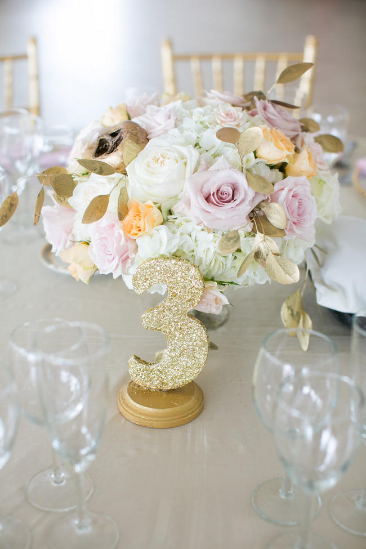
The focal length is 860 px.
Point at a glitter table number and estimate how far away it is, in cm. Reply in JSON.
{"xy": [181, 355], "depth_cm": 96.3}
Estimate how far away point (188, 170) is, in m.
0.94
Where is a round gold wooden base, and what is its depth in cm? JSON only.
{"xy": [161, 405], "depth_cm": 95.0}
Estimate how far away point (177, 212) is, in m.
0.95
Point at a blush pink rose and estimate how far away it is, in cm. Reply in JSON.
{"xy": [218, 197], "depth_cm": 92.8}
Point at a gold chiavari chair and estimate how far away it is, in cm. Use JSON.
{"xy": [241, 70], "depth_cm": 198.5}
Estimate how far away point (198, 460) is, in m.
0.90
